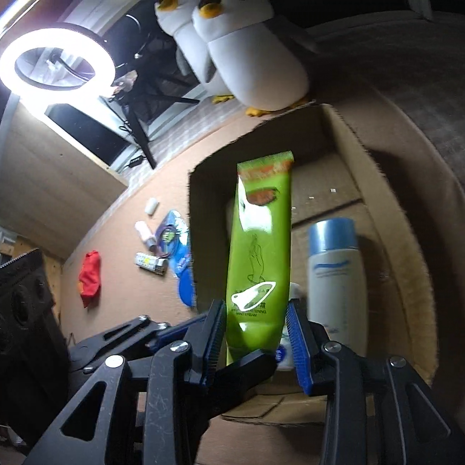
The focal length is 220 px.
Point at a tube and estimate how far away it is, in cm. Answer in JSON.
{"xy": [259, 250], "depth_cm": 13.2}
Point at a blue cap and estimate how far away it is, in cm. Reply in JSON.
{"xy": [333, 235], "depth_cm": 17.5}
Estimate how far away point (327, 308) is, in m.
0.15
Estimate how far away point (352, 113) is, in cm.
22.9
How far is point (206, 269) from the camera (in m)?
0.21
